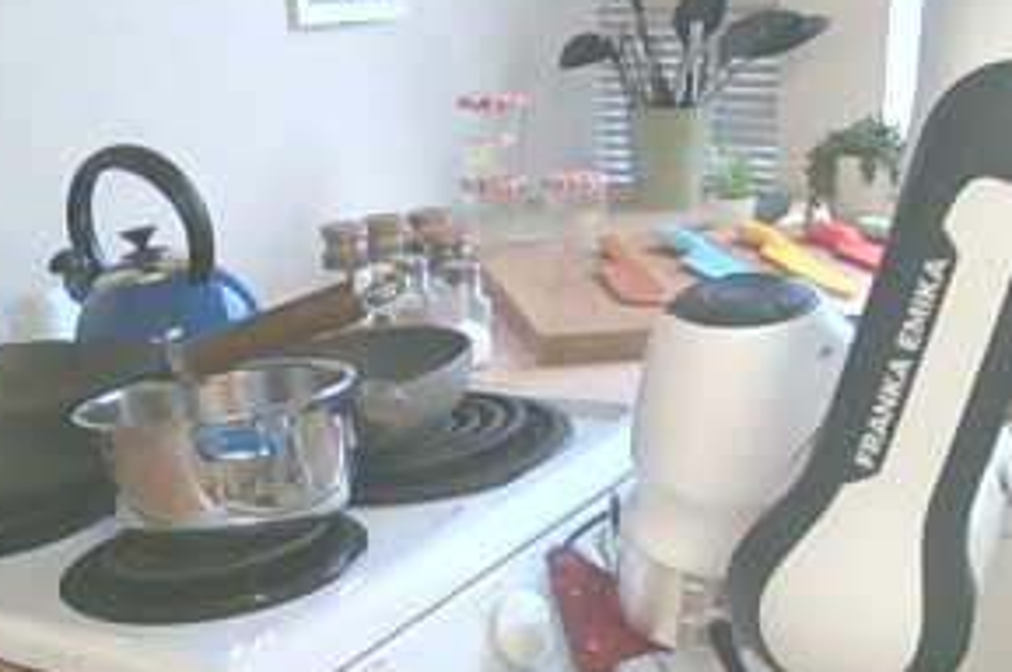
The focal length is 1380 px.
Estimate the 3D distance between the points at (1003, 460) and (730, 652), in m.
0.154
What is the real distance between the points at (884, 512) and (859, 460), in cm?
2.2
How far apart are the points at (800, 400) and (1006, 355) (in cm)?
13.9
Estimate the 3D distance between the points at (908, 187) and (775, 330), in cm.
12.4
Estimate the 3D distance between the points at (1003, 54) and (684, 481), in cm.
23.7
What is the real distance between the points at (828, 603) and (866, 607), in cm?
1.5
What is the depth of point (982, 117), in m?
0.467
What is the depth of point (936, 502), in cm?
51.6
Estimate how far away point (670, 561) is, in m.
0.670
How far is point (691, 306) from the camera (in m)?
0.629
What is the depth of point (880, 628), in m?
0.538
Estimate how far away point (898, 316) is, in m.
0.498
